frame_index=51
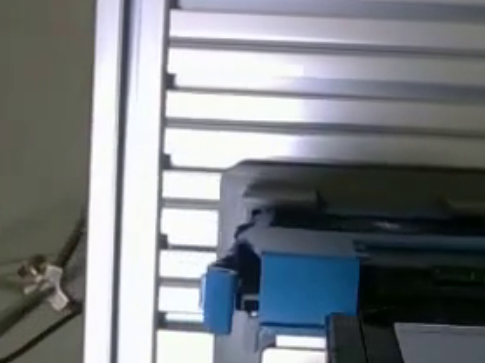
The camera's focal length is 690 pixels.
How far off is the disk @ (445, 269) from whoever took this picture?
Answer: 7.6 in
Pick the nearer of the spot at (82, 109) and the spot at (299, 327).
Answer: the spot at (299, 327)
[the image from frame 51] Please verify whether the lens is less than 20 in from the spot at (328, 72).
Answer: yes
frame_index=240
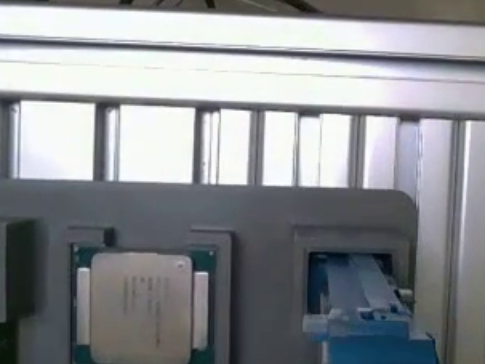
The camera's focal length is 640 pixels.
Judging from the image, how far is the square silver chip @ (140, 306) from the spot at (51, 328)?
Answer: 1.5 in
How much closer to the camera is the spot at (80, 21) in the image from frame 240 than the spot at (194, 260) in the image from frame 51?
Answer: 3.6 in
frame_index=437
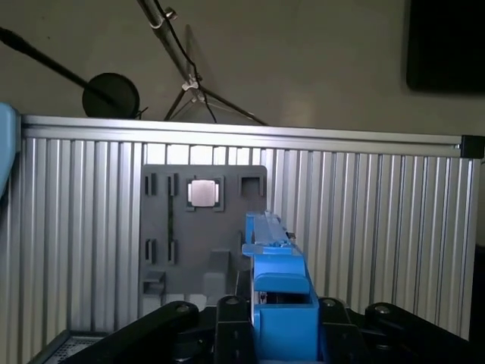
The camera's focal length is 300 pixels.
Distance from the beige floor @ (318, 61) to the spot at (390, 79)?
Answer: 13.3 in
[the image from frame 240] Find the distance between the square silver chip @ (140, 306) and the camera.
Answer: 9.5 in
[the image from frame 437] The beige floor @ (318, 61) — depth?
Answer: 52.6 in
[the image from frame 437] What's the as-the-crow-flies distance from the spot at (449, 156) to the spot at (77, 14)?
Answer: 57.9 in
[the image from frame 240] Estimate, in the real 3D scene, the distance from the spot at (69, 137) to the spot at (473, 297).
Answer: 6.9 in
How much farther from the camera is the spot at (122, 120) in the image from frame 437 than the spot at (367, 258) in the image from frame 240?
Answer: 10.6 in
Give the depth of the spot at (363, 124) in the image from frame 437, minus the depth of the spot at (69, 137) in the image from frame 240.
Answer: 42.4 in
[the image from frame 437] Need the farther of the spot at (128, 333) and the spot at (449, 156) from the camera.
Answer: the spot at (449, 156)
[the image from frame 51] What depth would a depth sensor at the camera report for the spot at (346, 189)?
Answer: 13.3 in
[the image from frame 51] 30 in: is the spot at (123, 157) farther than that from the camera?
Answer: no
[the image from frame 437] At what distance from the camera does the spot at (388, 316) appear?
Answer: 4.3 in
